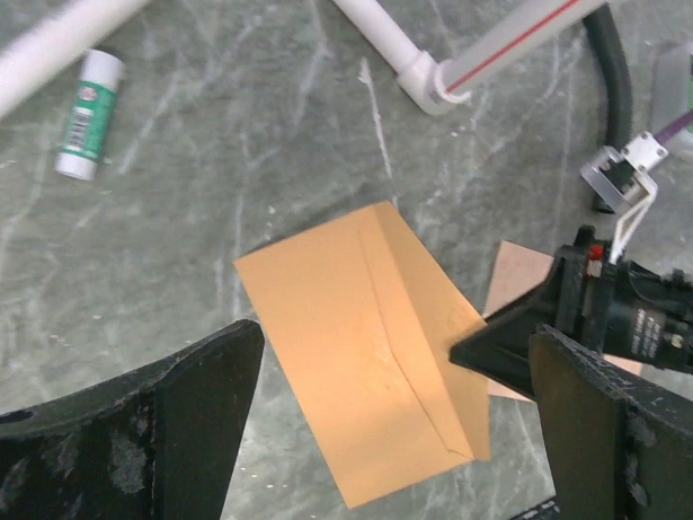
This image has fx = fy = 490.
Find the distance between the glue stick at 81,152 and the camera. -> 0.306 meters
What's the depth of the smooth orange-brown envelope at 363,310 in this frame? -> 0.364 meters
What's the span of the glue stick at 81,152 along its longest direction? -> 0.083 meters
